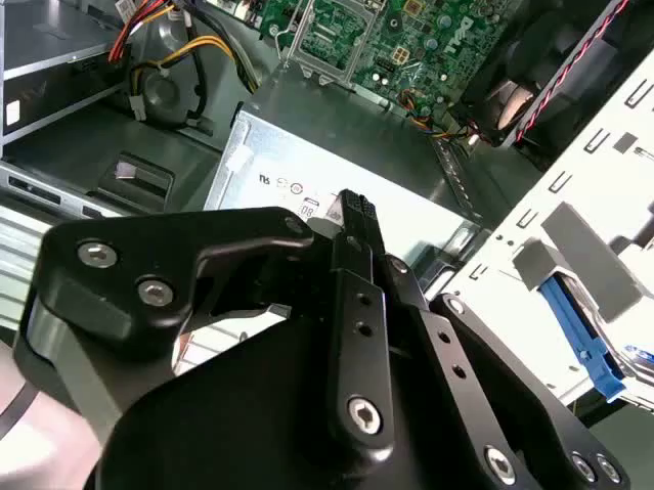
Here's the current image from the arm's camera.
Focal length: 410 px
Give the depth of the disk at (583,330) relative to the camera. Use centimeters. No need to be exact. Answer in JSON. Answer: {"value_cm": 32}
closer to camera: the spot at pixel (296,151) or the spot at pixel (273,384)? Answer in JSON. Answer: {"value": "spot at pixel (273,384)"}
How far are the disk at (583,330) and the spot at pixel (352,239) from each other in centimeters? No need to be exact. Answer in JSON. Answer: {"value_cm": 29}
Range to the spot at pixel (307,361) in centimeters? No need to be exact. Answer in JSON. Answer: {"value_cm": 8}
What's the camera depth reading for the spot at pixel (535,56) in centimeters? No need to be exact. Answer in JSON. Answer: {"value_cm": 20}
